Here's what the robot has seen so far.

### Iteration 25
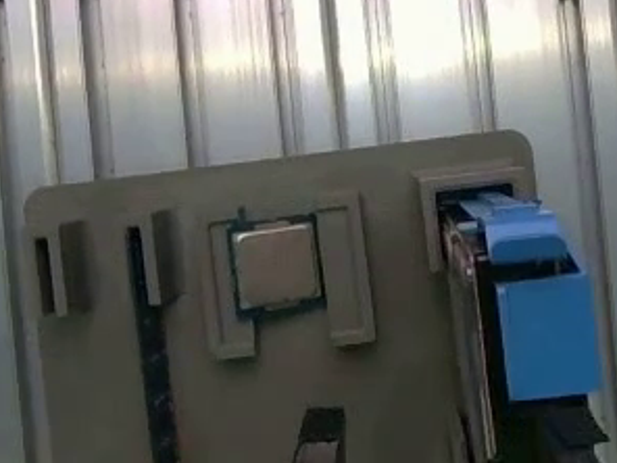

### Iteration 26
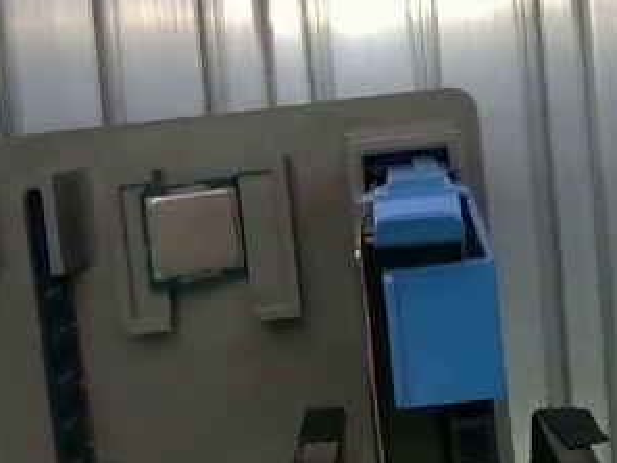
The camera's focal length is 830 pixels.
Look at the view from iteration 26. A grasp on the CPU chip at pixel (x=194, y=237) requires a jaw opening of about 3.3 cm.
